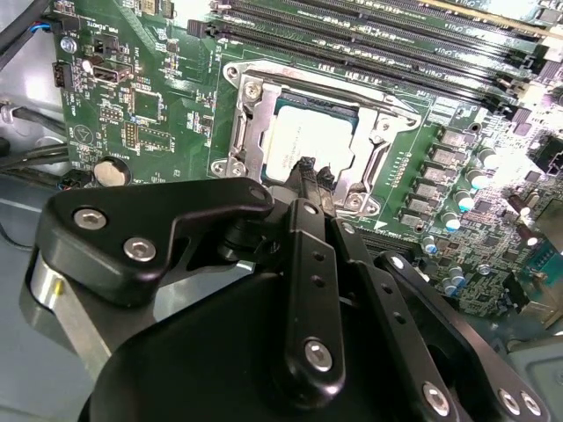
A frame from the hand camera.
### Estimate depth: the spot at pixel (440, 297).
Approximately 10.9 cm

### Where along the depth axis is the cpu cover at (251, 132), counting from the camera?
Approximately 18.5 cm

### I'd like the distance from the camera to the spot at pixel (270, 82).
Approximately 17.2 cm

